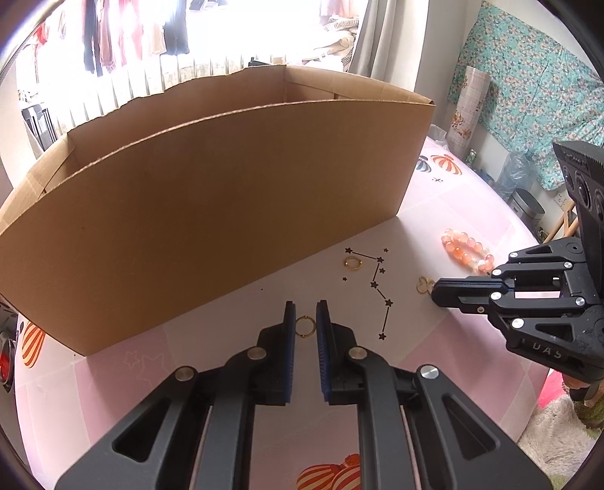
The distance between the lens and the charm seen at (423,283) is 6 inches.
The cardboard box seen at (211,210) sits 4 inches from the camera.
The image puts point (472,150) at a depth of 49 inches.
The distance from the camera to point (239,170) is 3 inches.
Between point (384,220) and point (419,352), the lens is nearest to point (419,352).
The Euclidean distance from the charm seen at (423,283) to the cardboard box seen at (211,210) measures 6 inches.
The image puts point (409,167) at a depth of 6 inches.
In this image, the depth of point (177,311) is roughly 5 inches.
